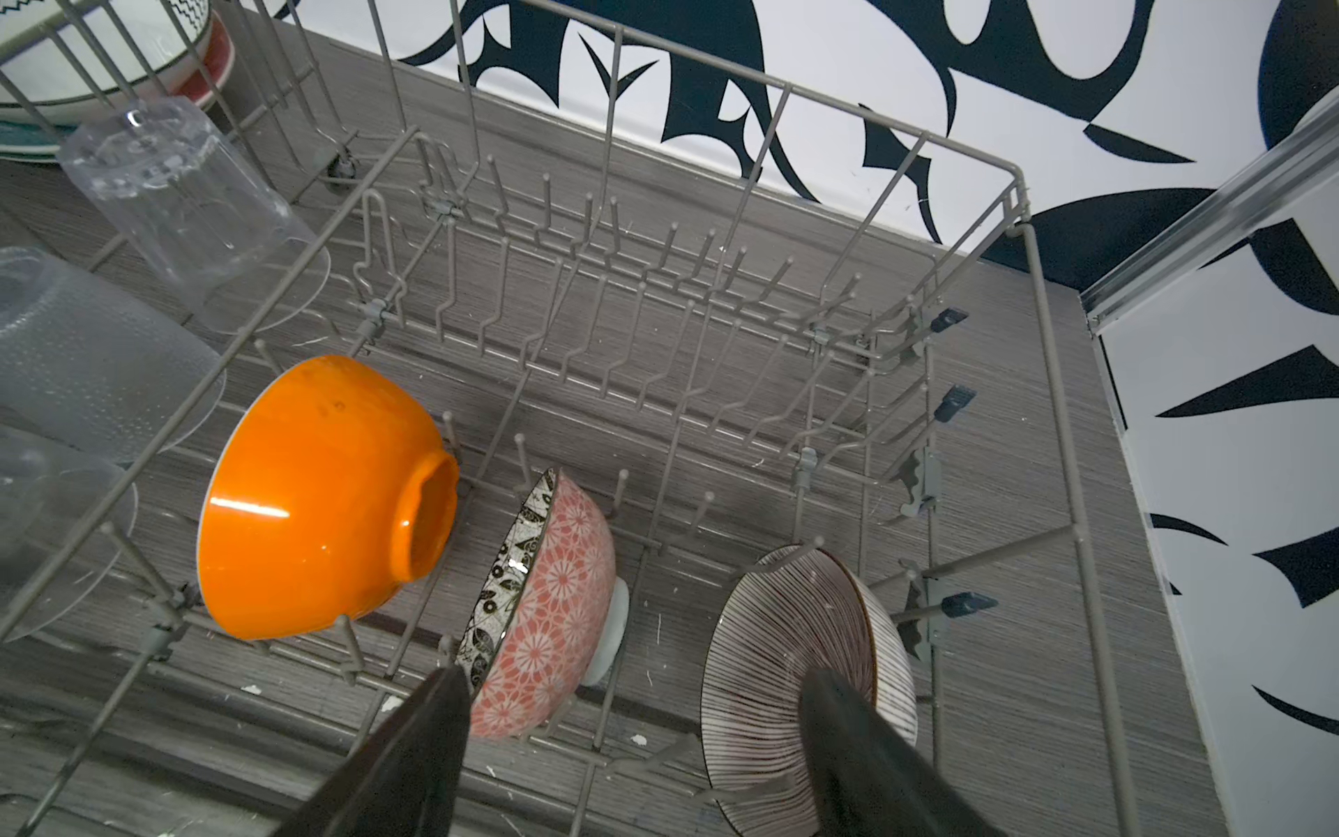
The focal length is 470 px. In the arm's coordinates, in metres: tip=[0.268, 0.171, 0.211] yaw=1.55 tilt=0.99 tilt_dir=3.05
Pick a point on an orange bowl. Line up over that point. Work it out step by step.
Orange bowl: pixel (328, 513)
Going straight down, the gripper lands at: (609, 705)
Error right in the image ≈ -0.108 m
Error up in the image ≈ 0.053 m
Image right, in the arm's axes = (cos(yaw), sin(yaw)) = (cos(1.55), sin(1.55)) = (0.021, 1.000)
Image up, in the arm's axes = (-sin(yaw), cos(yaw)) = (-1.000, 0.021)
Move = error right · image right + error up · image up = -0.108 · (0.021, 1.000) + 0.053 · (-1.000, 0.021) = (-0.055, -0.107) m
New position = tip + move = (0.268, 0.171) + (-0.055, -0.107) = (0.213, 0.064) m
Distance to move = √((-0.055)² + (-0.107)²) = 0.120 m
Lined up to begin with (within 0.02 m)? 0.120 ≥ 0.02, so no
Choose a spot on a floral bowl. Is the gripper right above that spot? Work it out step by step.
Floral bowl: pixel (541, 608)
Going straight down, the gripper lands at: (609, 705)
Error right in the image ≈ -0.031 m
Error up in the image ≈ 0.026 m
Image right, in the arm's axes = (cos(yaw), sin(yaw)) = (cos(1.55), sin(1.55)) = (0.021, 1.000)
Image up, in the arm's axes = (-sin(yaw), cos(yaw)) = (-1.000, 0.021)
Move = error right · image right + error up · image up = -0.031 · (0.021, 1.000) + 0.026 · (-1.000, 0.021) = (-0.027, -0.030) m
New position = tip + move = (0.268, 0.171) + (-0.027, -0.030) = (0.241, 0.141) m
Distance to move = √((-0.027)² + (-0.030)²) = 0.040 m
Lined up (within 0.02 m)? 0.040 ≥ 0.02, so no
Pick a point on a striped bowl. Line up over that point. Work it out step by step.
Striped bowl: pixel (802, 617)
Going straight down, the gripper lands at: (609, 705)
Error right in the image ≈ 0.086 m
Error up in the image ≈ 0.034 m
Image right, in the arm's axes = (cos(yaw), sin(yaw)) = (cos(1.55), sin(1.55)) = (0.021, 1.000)
Image up, in the arm's axes = (-sin(yaw), cos(yaw)) = (-1.000, 0.021)
Move = error right · image right + error up · image up = 0.086 · (0.021, 1.000) + 0.034 · (-1.000, 0.021) = (-0.032, 0.087) m
New position = tip + move = (0.268, 0.171) + (-0.032, 0.087) = (0.236, 0.258) m
Distance to move = √((-0.032)² + 0.087²) = 0.093 m
Lined up to begin with (within 0.02 m)? 0.093 ≥ 0.02, so no
